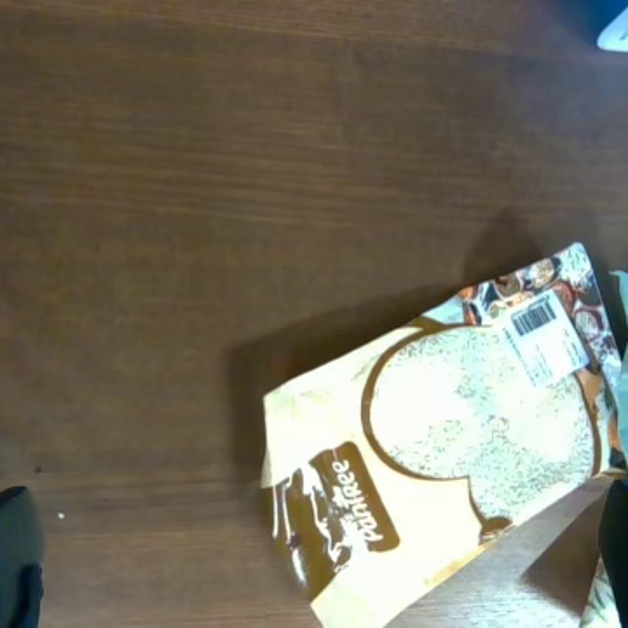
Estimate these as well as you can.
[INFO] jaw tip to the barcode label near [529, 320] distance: 26.8 cm
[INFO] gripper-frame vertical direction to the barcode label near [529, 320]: down
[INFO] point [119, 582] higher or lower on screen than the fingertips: lower
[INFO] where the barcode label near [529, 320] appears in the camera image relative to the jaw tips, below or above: above
